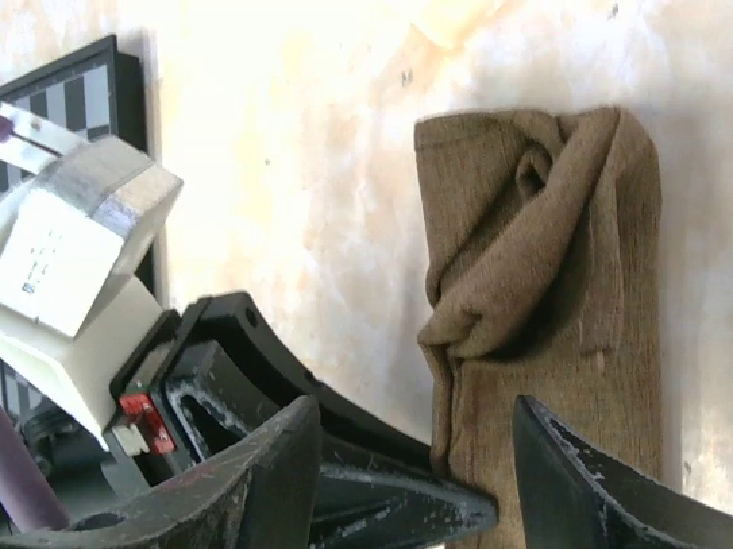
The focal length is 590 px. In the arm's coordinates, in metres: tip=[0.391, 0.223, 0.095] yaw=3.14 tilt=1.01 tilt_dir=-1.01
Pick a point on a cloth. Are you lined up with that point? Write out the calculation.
Cloth: at (540, 198)
Going straight down, the gripper lands at: (536, 380)
Error right in the image ≈ 0.010 m
Error up in the image ≈ 0.057 m
Image right, in the arm's axes = (cos(yaw), sin(yaw)) = (cos(3.14), sin(3.14)) = (-1.000, 0.002)
Image up, in the arm's axes = (-sin(yaw), cos(yaw)) = (-0.002, -1.000)
Move = error right × image right + error up × image up = 0.010 × (-1.000, 0.002) + 0.057 × (-0.002, -1.000) = (-0.010, -0.057) m
New position = tip + move = (0.391, 0.223) + (-0.010, -0.057) = (0.381, 0.166) m
Distance to move = √((-0.010)² + (-0.057)²) = 0.058 m
Lined up (within 0.02 m)? 0.058 ≥ 0.02, so no
